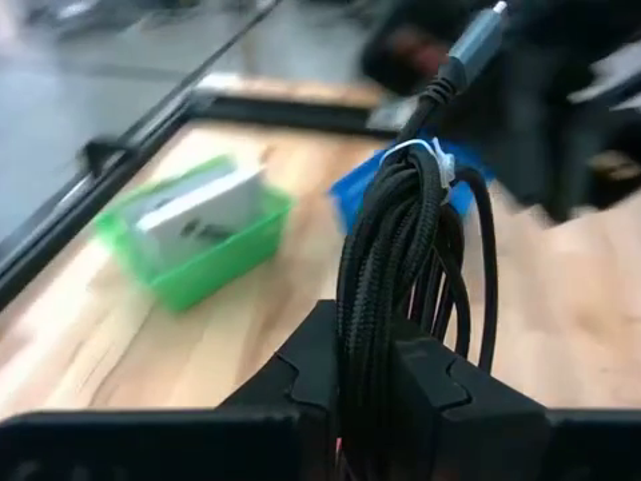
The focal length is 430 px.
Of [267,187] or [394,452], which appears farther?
[267,187]

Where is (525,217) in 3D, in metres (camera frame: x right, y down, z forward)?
(0.226, -0.026, 0.480)

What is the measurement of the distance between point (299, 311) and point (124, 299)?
159mm

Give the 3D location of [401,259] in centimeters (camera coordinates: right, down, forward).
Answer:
(1.7, 0.4, 9.0)

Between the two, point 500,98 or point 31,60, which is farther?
point 31,60

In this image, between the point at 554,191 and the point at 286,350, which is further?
the point at 554,191

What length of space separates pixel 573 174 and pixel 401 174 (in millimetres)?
145

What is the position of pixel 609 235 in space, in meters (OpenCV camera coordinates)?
(0.305, -0.005, 0.458)

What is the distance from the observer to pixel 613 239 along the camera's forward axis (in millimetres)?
454

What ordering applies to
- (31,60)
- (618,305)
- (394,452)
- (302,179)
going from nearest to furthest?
(394,452)
(618,305)
(302,179)
(31,60)

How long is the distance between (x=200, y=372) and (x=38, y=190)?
2.096m

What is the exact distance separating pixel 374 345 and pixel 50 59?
12.524 ft

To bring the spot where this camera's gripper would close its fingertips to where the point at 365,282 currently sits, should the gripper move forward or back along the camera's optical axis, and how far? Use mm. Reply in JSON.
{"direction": "back", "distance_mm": 23}

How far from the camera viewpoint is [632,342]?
1.171 ft

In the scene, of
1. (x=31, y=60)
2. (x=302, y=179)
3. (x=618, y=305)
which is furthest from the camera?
(x=31, y=60)

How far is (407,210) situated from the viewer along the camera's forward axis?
95 mm

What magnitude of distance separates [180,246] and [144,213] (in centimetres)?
4.1

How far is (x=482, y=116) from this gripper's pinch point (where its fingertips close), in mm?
156

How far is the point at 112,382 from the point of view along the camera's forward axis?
32.3 centimetres

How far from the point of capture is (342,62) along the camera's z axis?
9.411 feet

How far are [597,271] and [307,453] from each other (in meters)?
0.468

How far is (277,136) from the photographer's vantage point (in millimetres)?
614

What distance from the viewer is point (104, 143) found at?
537 millimetres

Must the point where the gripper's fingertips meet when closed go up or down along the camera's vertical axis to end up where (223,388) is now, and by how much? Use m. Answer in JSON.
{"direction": "down", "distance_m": 0.091}

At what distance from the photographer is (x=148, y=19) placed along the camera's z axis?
3717 millimetres

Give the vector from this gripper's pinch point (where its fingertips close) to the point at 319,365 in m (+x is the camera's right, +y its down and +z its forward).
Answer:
(-0.008, 0.000, -0.039)

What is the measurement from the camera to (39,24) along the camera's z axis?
3541 millimetres
